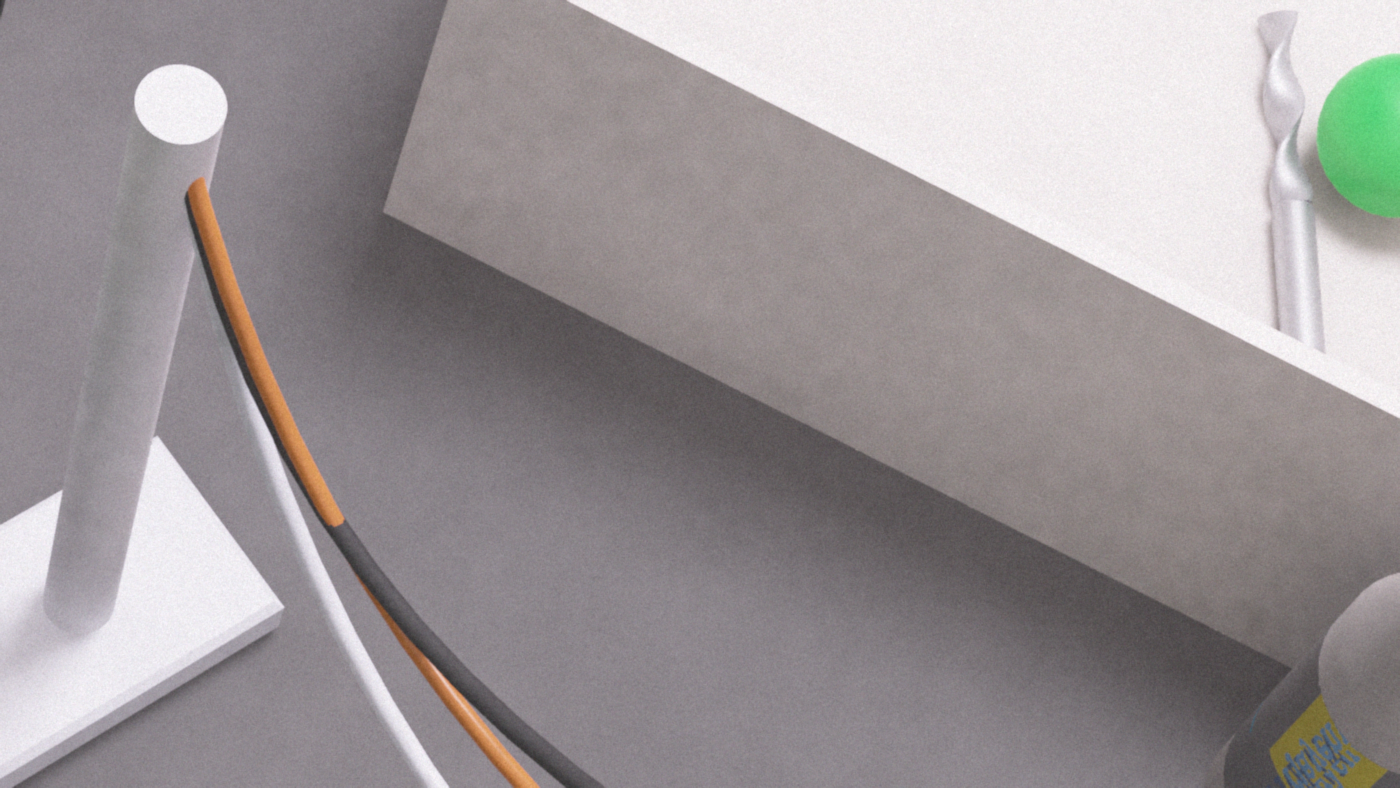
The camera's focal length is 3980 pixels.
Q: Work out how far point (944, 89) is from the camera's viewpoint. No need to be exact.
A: 1.03 meters.
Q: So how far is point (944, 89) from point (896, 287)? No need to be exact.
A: 0.13 meters.
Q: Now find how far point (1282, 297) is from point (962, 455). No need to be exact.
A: 0.11 meters.
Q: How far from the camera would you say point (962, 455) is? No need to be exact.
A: 0.97 meters.
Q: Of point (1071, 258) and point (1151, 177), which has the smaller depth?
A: Point (1071, 258).
